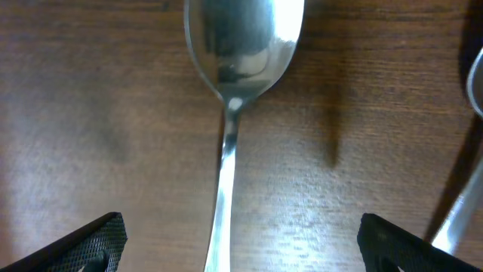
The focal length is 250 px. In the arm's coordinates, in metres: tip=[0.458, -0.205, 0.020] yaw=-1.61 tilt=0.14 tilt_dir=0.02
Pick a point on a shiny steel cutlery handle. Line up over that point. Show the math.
Shiny steel cutlery handle: at (220, 260)
Where the gripper would land: (239, 191)
Offset right in the image ~ -0.009 m
Offset up in the image ~ -0.043 m
Image right, in the arm's axes = (cos(yaw), sin(yaw)) = (cos(-1.61), sin(-1.61)) = (-0.039, -0.999)
Image up, in the arm's axes = (-sin(yaw), cos(yaw)) = (0.999, -0.039)
Move = offset right * image right + offset up * image up = -0.009 * (-0.039, -0.999) + (-0.043) * (0.999, -0.039) = (-0.043, 0.011) m
Target = tip + move = (0.458, -0.205) + (-0.043, 0.011) = (0.415, -0.194) m
Length of the move = sqrt((-0.043)**2 + 0.011**2) = 0.044 m
Lined up to begin with (within 0.02 m)? 0.044 >= 0.02, so no
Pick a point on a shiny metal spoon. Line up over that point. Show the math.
Shiny metal spoon: at (242, 31)
Where the gripper would land: (239, 191)
Offset right in the image ~ 0.001 m
Offset up in the image ~ 0.072 m
Image right, in the arm's axes = (cos(yaw), sin(yaw)) = (cos(-1.61), sin(-1.61)) = (-0.039, -0.999)
Image up, in the arm's axes = (-sin(yaw), cos(yaw)) = (0.999, -0.039)
Move = offset right * image right + offset up * image up = 0.001 * (-0.039, -0.999) + 0.072 * (0.999, -0.039) = (0.072, -0.004) m
Target = tip + move = (0.458, -0.205) + (0.072, -0.004) = (0.530, -0.209) m
Length of the move = sqrt(0.072**2 + (-0.004)**2) = 0.072 m
Lined up to begin with (within 0.02 m)? 0.072 >= 0.02, so no
